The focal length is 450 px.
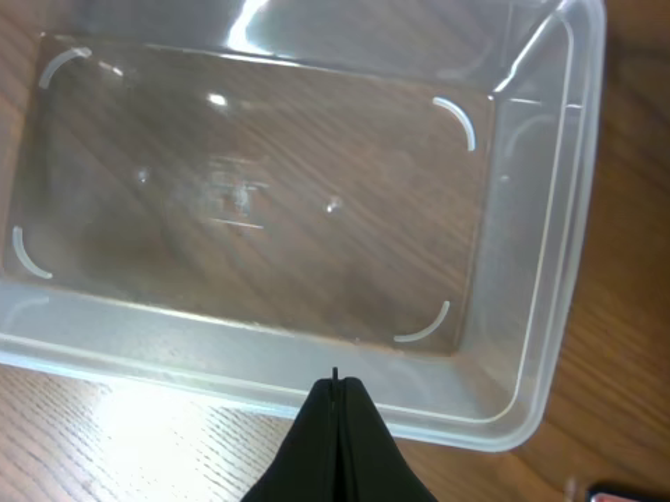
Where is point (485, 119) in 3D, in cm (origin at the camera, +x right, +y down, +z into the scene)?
(9.0, -7.9, 27.0)

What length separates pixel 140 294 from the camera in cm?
27.9

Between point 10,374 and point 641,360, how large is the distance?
1.259 ft

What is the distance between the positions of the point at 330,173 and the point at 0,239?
0.701 feet

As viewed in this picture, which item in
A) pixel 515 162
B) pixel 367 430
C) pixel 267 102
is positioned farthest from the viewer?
pixel 267 102

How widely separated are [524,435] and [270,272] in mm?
163

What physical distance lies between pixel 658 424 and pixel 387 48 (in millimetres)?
273

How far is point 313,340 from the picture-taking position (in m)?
0.27

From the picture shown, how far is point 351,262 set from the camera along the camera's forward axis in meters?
0.27

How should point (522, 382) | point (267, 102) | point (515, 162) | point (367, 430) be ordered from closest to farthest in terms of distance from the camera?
1. point (367, 430)
2. point (522, 382)
3. point (515, 162)
4. point (267, 102)

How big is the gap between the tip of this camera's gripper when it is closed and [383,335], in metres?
0.18

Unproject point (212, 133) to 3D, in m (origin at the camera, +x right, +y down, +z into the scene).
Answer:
(-0.075, -0.073, 0.278)

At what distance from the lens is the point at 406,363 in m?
0.27

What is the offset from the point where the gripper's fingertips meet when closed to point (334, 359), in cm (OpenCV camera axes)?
(0.0, 2.8, 16.8)

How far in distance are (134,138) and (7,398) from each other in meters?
0.18

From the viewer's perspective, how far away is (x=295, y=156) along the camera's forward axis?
27.5 cm

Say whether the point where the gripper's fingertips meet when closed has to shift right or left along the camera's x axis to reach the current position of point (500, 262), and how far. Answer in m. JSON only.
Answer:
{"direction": "right", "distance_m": 0.093}

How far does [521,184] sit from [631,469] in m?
0.18

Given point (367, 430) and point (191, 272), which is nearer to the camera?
point (367, 430)

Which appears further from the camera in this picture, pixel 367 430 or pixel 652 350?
pixel 652 350

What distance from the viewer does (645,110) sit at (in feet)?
0.87

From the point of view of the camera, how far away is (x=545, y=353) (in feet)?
0.57

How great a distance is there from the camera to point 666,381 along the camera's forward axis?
0.26 metres

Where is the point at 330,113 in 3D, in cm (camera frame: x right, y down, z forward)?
(-0.3, -8.3, 27.4)

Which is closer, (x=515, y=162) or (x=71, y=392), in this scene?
(x=515, y=162)

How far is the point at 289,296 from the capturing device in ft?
0.90

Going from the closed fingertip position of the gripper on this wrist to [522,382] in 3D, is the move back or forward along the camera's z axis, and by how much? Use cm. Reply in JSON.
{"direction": "forward", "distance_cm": 8.2}
